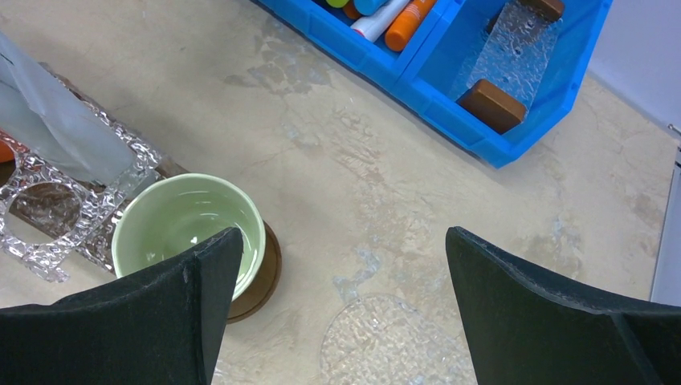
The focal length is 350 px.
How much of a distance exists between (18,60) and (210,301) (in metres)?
0.128

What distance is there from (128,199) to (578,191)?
50.0 cm

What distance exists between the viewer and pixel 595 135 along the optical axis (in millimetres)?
487

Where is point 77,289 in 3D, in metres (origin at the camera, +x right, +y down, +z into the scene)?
(-0.224, 0.076, 0.286)

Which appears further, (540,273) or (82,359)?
(540,273)

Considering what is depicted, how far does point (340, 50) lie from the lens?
372 mm

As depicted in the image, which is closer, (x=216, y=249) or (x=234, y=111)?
(x=216, y=249)

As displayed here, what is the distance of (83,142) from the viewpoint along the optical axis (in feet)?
0.569

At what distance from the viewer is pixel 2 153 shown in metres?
0.260

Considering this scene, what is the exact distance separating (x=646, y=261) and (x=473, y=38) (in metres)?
0.371

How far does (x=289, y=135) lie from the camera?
14.52 inches

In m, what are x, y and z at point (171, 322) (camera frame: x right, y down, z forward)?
(-0.045, 0.032, 0.089)

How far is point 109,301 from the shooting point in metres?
0.071

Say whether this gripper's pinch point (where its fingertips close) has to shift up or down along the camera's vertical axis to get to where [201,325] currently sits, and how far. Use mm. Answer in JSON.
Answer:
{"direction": "down", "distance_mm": 24}

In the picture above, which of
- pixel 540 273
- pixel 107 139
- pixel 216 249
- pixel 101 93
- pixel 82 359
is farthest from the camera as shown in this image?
pixel 101 93

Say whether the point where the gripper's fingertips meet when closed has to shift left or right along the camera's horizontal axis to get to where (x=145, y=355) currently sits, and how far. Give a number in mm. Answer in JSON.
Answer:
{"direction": "left", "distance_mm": 44}

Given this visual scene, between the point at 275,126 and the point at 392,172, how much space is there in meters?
0.135

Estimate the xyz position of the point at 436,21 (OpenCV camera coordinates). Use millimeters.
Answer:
(82, -163, 318)

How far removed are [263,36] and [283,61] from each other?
3.7 centimetres

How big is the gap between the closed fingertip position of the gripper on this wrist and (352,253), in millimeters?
209

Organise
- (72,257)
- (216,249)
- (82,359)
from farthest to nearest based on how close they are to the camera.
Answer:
(72,257)
(216,249)
(82,359)

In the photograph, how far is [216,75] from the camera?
36.5 centimetres

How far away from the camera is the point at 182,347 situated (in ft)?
0.313

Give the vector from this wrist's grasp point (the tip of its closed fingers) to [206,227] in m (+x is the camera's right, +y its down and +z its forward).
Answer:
(-0.105, 0.007, 0.115)

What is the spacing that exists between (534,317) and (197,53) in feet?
1.289

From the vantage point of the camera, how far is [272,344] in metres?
0.314

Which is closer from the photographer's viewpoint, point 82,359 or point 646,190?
point 82,359
